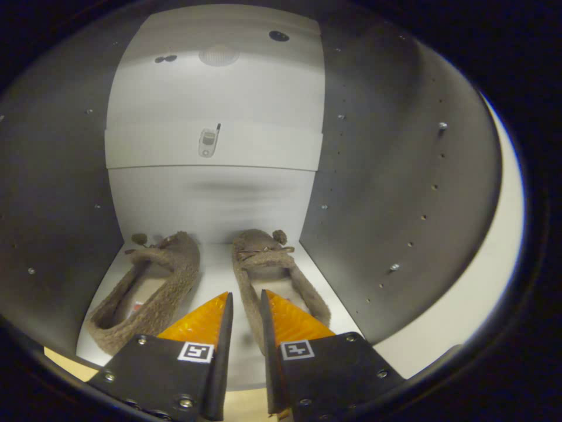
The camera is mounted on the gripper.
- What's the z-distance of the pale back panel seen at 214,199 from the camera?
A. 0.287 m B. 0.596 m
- A
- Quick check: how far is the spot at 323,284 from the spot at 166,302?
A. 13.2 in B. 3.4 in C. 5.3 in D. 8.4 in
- D
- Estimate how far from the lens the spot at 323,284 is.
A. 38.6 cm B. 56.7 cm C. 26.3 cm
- C
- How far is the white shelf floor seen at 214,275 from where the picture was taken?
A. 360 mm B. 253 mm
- B
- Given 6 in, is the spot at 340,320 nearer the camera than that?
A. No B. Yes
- A
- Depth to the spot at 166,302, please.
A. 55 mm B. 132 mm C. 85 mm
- B
